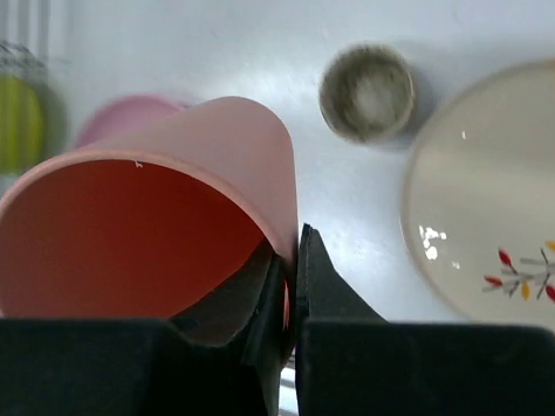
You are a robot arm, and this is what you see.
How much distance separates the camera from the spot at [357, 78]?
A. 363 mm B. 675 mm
A. 363 mm
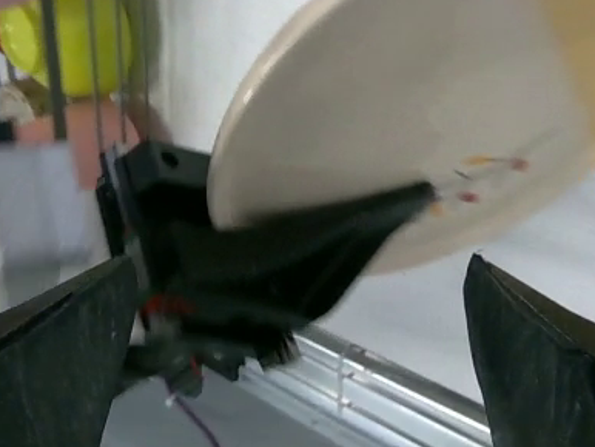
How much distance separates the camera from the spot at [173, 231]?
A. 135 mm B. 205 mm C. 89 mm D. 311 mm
B. 205 mm
